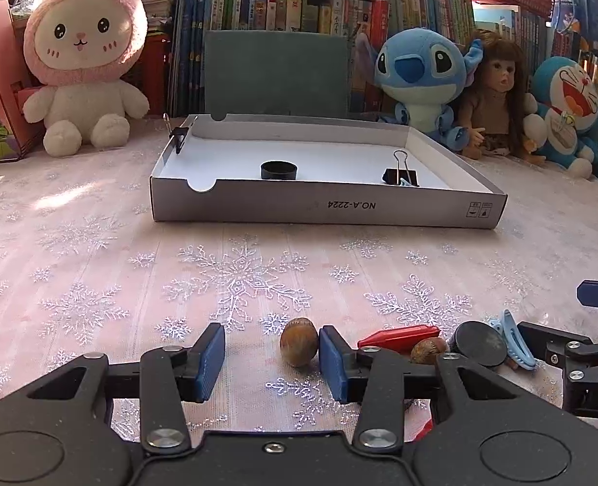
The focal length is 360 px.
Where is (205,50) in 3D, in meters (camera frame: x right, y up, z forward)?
(-0.129, 0.276, 0.453)

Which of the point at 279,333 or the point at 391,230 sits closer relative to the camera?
the point at 279,333

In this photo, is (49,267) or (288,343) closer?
(288,343)

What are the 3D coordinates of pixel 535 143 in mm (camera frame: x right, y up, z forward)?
(432, 179, 538)

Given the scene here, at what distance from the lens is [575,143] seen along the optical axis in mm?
554

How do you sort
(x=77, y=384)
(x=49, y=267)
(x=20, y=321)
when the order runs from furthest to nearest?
(x=49, y=267), (x=20, y=321), (x=77, y=384)

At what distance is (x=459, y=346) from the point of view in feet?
0.546

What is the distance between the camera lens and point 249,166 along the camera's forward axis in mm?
363

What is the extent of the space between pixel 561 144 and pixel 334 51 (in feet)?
1.545

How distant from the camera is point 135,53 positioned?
1.270 feet

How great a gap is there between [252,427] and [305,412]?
23 mm

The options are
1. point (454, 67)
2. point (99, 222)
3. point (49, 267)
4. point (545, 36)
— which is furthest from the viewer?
point (545, 36)

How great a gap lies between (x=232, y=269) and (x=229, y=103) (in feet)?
1.144

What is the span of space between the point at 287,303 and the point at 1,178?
0.358 meters

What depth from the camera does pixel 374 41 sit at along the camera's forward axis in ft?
1.809

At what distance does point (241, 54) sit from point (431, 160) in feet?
0.985

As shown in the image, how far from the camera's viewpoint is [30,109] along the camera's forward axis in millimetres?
341

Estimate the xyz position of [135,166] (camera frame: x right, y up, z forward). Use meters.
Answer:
(-0.167, 0.080, 0.341)

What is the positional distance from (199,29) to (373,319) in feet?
1.648

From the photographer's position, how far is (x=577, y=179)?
0.527m

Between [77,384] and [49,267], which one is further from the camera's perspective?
[49,267]

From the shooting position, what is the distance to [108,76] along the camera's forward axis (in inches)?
14.98

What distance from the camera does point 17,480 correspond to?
3.6 cm
